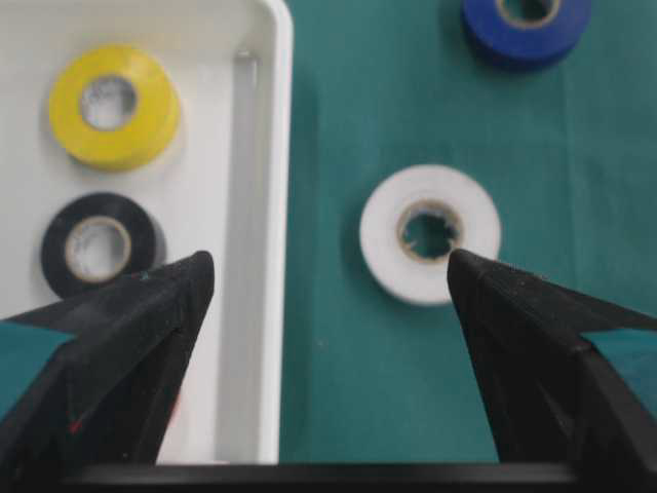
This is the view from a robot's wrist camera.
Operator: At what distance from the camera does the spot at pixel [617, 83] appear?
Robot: 0.386 m from the camera.
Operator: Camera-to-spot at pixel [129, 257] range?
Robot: 0.364 m or so.
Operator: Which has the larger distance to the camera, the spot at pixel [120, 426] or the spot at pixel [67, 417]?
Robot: The spot at pixel [120, 426], it's more distant.
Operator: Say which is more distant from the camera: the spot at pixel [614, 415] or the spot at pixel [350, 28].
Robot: My answer is the spot at pixel [350, 28].
